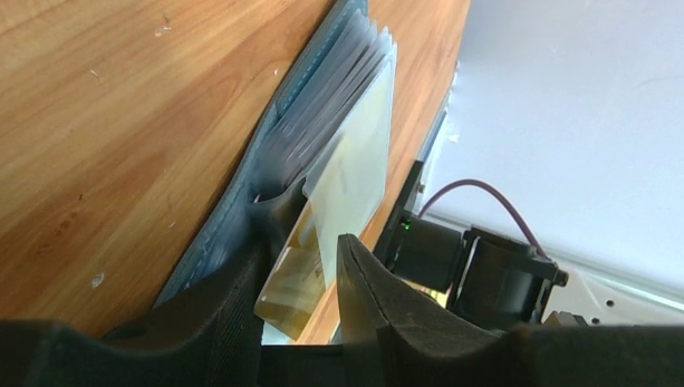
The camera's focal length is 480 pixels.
Range to pixel column 58, row 299? Answer in inches. Roughly is fine. Answer in a sentence.
The camera sees pixel column 58, row 299 at a depth of 3 inches.

Estimate the distance between the camera and pixel column 347, row 190. Answer in inches. Roughly is fine. Answer in a sentence.
The picture puts pixel column 347, row 190 at a depth of 6 inches.

How much distance separates the camera from pixel column 629, row 234? Answer in inches. Roughly is fine. Answer in a sentence.
Relative to the camera, pixel column 629, row 234 sits at a depth of 30 inches.

Is pixel column 415, row 244 nearer than 10 inches to the camera or not? True or false?
False.

